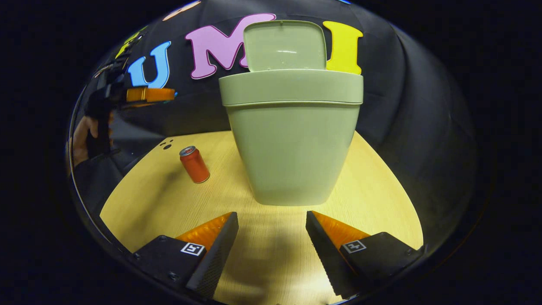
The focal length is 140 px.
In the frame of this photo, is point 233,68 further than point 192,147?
Yes

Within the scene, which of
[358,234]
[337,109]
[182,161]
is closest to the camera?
[358,234]

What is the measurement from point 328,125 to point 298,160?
0.228 ft

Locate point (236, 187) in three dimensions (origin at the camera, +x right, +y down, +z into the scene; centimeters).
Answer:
(-9.1, 10.4, 34.7)

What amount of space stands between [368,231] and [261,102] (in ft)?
1.039

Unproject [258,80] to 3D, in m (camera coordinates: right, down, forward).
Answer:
(-0.013, -0.087, 0.129)

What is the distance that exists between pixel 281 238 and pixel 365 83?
2.050ft

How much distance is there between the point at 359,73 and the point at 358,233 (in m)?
0.557

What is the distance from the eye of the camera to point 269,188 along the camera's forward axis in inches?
9.53

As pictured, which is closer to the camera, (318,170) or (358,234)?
(358,234)

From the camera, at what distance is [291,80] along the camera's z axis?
0.409ft

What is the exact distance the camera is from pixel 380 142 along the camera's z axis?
0.543 metres

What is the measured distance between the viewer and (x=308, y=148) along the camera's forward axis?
0.578 feet

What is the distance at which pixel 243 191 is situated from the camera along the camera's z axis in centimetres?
33.3

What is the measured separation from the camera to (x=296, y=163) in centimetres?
19.6

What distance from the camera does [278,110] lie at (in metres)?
0.149

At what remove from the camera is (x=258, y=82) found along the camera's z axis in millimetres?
130

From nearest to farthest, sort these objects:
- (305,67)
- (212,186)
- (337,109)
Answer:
(337,109), (305,67), (212,186)

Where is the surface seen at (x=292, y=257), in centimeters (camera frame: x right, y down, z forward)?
(3.8, 20.6, 17.3)

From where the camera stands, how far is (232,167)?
42.4cm

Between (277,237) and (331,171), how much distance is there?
0.169 metres

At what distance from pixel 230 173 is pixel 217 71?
414 millimetres

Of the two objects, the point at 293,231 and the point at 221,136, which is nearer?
the point at 293,231
